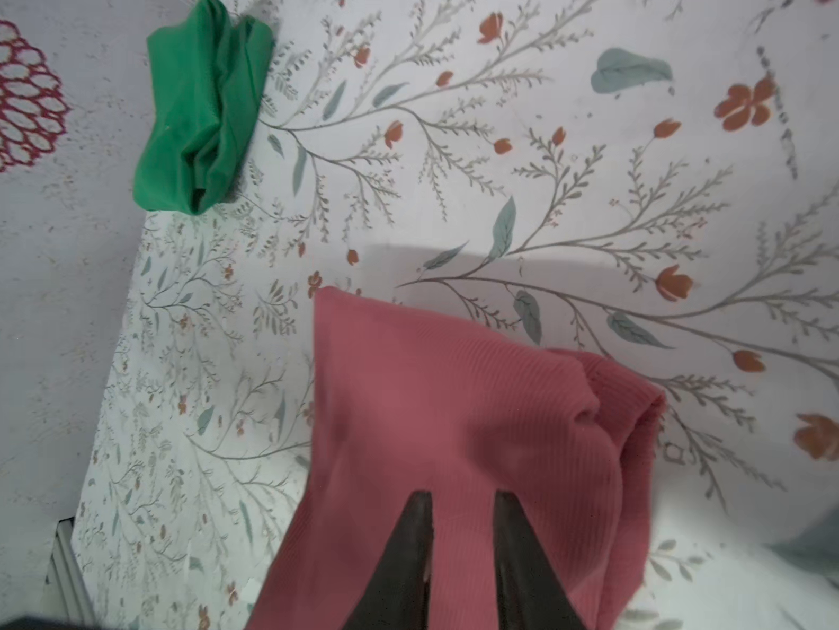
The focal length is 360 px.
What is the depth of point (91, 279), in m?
0.482
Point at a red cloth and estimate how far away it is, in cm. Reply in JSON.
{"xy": [454, 412], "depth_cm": 11.8}
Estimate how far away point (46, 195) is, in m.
0.439
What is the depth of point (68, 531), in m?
0.479
